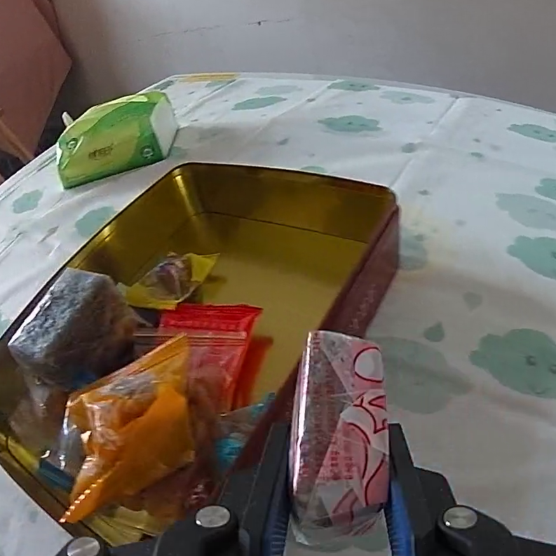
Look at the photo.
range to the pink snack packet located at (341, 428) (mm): 100
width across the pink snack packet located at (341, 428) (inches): 1
